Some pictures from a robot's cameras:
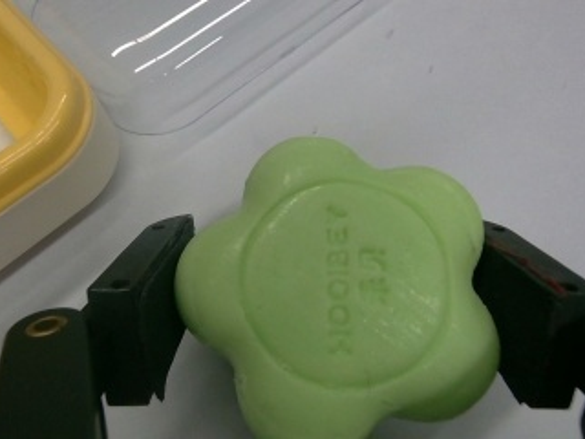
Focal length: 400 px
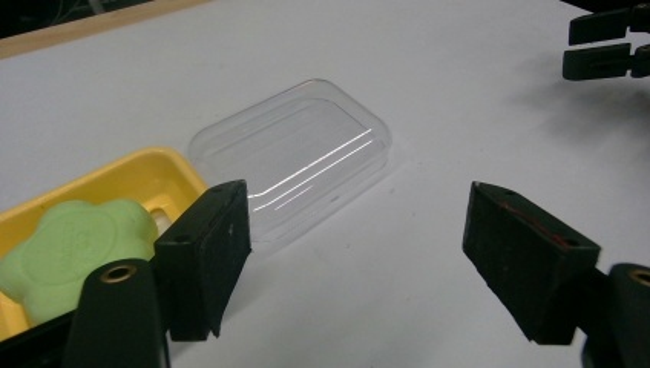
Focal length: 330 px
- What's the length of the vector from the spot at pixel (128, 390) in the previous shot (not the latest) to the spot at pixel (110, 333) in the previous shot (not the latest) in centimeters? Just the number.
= 1.2
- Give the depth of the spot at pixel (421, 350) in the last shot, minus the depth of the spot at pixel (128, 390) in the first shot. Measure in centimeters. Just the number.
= 17.4
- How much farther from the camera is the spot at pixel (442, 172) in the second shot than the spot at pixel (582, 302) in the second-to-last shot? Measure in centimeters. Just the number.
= 27.0
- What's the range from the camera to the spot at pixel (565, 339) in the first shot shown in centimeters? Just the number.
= 7.1
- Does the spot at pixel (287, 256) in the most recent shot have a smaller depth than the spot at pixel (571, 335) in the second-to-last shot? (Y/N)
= N
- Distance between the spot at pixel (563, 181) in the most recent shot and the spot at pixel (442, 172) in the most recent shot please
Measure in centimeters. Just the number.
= 12.2
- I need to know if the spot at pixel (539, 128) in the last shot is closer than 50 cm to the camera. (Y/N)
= Y
